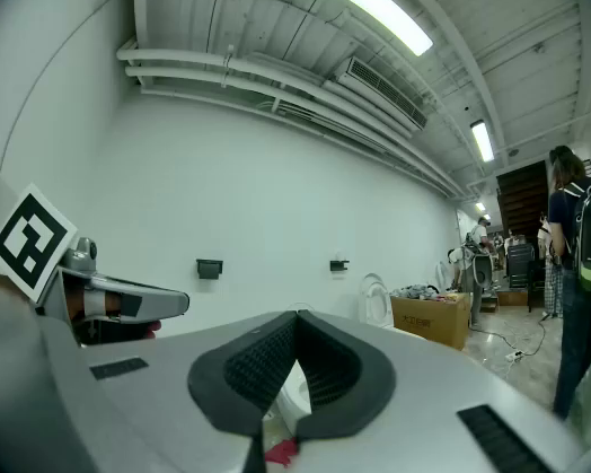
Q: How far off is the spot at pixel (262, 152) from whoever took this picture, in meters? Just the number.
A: 1.479
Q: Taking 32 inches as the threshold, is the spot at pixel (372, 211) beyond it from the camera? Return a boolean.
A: True
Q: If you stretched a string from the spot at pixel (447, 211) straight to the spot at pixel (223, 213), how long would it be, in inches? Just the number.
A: 192.7
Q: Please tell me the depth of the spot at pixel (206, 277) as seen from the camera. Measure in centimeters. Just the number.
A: 107.2
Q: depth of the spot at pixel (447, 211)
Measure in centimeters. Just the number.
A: 339.6
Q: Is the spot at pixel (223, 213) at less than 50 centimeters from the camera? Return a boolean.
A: False
